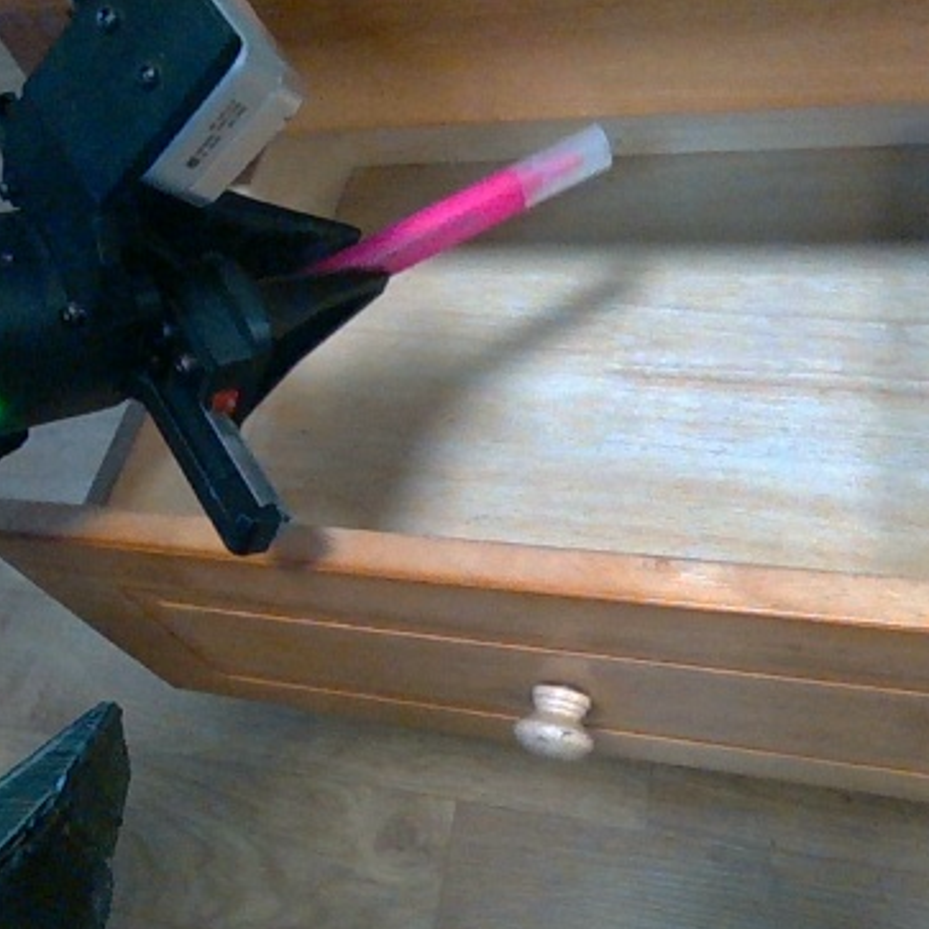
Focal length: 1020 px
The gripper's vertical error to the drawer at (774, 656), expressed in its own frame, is 97 millimeters down.
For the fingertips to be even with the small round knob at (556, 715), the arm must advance 162 millimeters.
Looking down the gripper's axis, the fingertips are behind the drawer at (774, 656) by 133 millimeters.
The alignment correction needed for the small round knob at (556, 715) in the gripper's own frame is 27 millimeters to the right and 144 millimeters down.
